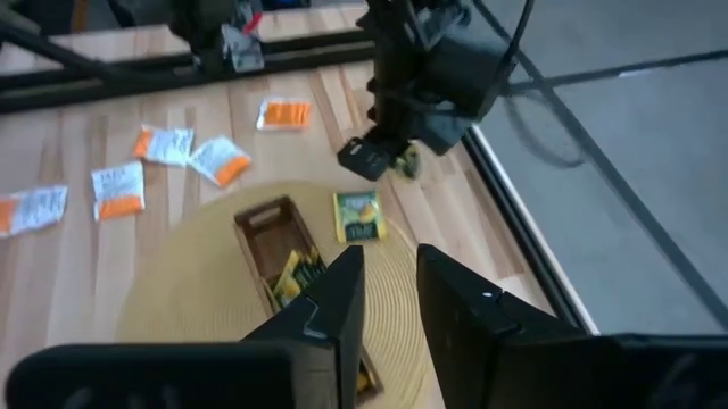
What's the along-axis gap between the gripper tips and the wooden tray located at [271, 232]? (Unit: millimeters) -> about 342 mm
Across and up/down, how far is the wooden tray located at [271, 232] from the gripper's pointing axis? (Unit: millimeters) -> left: 129 mm, down: 152 mm
